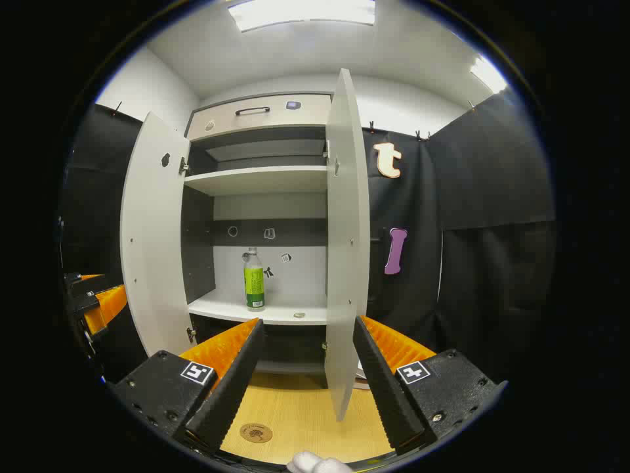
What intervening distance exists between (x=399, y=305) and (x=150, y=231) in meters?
1.233

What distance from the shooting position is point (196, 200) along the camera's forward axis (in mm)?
629

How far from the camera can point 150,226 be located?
377 mm

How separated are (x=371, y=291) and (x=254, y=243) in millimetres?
675

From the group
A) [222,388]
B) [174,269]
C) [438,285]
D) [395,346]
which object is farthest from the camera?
[438,285]

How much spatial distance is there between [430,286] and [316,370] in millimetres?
905

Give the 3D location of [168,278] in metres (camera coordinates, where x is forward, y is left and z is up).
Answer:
(0.434, 0.417, -0.127)

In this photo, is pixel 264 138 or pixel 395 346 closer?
pixel 395 346

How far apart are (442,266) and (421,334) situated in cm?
52.7

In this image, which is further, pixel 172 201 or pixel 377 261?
pixel 377 261

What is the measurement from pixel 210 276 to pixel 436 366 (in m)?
0.820

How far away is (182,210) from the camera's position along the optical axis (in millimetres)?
534

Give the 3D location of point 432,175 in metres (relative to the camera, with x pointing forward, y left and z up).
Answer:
(1.064, -0.779, 0.477)

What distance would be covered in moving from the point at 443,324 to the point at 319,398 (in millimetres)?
957

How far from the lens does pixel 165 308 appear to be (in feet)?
1.284

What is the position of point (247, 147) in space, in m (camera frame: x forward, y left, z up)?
(0.659, 0.254, 0.398)

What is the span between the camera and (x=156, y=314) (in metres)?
0.343

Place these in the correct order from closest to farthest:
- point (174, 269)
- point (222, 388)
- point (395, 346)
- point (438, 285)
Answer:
1. point (222, 388)
2. point (395, 346)
3. point (174, 269)
4. point (438, 285)

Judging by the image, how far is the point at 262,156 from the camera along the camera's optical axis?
0.765 m

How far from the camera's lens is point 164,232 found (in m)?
0.440

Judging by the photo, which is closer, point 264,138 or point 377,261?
point 264,138

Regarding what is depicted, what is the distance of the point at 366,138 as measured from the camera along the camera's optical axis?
1055mm

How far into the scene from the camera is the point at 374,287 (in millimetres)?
1022
